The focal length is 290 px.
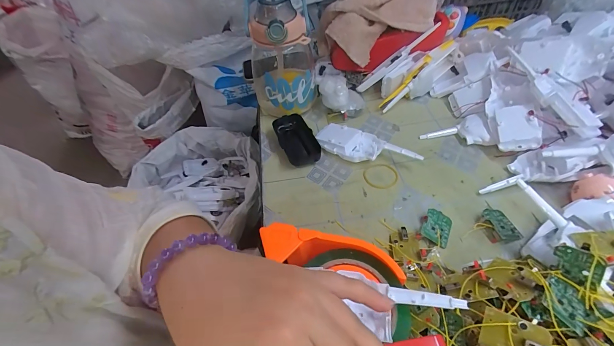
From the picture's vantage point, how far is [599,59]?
0.38m

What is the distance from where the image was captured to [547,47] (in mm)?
418

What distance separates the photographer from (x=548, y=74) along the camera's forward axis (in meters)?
0.41

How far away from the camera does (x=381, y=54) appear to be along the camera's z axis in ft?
1.71

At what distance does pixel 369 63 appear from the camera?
0.53 metres

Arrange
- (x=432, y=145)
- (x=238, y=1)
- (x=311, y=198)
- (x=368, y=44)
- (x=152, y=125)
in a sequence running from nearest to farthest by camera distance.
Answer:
(x=311, y=198) → (x=432, y=145) → (x=368, y=44) → (x=238, y=1) → (x=152, y=125)

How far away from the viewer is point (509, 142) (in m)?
0.40

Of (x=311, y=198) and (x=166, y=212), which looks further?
(x=311, y=198)

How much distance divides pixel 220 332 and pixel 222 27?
0.68 metres

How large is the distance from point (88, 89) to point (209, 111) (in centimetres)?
85.0

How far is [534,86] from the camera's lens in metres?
0.40

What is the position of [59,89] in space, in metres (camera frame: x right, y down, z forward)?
(-1.262, -0.427, 1.462)

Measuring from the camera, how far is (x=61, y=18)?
113.2 centimetres

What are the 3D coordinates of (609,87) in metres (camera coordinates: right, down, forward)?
(0.424, -0.119, 0.400)

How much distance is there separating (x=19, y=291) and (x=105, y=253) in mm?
59

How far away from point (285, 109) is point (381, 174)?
0.21m

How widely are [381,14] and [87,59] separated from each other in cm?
92.2

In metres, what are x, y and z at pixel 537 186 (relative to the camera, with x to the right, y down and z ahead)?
(0.306, 0.018, 0.381)

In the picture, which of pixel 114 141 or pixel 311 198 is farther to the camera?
pixel 114 141

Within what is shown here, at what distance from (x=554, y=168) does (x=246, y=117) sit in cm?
64.3

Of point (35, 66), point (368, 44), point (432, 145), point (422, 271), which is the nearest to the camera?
point (422, 271)

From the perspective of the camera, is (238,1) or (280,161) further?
(238,1)

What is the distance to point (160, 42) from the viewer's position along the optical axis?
687mm
